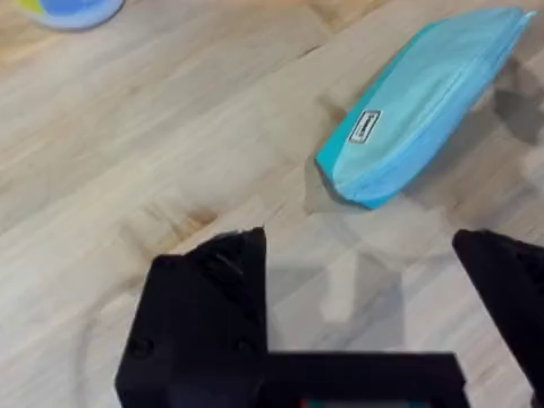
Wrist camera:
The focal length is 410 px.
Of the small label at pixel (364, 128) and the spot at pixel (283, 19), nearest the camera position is the small label at pixel (364, 128).
